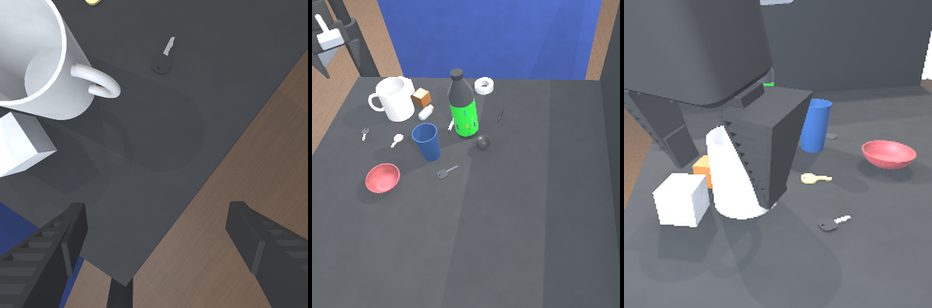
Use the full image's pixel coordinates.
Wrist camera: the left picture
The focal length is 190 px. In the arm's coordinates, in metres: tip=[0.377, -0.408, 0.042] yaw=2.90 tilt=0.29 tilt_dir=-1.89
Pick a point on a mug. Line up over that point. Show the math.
Mug: pixel (20, 57)
Spot straight below the gripper: (145, 175)
Offset right in the picture ≈ -0.138 m
Offset up in the picture ≈ 0.137 m
Picture right, in the arm's axes = (cos(yaw), sin(yaw)) = (cos(2.90), sin(2.90)) = (-0.971, 0.239)
Picture up, in the arm's axes = (-sin(yaw), cos(yaw)) = (-0.239, -0.971)
Move = offset right × picture right + offset up × picture up = -0.138 × (-0.971, 0.239) + 0.137 × (-0.239, -0.971) = (0.101, -0.166) m
New position = tip + move = (0.377, -0.408) + (0.101, -0.166) = (0.478, -0.574) m
Distance to move = √(0.101² + (-0.166)²) = 0.194 m
Already lined up (within 0.02 m)? 0.194 ≥ 0.02, so no
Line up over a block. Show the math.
Block: pixel (13, 144)
Spot straight below the gripper: (145, 175)
Offset right in the picture ≈ -0.134 m
Offset up in the picture ≈ 0.043 m
Picture right, in the arm's axes = (cos(yaw), sin(yaw)) = (cos(2.90), sin(2.90)) = (-0.971, 0.239)
Picture up, in the arm's axes = (-sin(yaw), cos(yaw)) = (-0.239, -0.971)
Move = offset right × picture right + offset up × picture up = -0.134 × (-0.971, 0.239) + 0.043 × (-0.239, -0.971) = (0.120, -0.074) m
New position = tip + move = (0.377, -0.408) + (0.120, -0.074) = (0.497, -0.482) m
Distance to move = √(0.120² + (-0.074)²) = 0.141 m
Already lined up (within 0.02 m)? 0.141 ≥ 0.02, so no
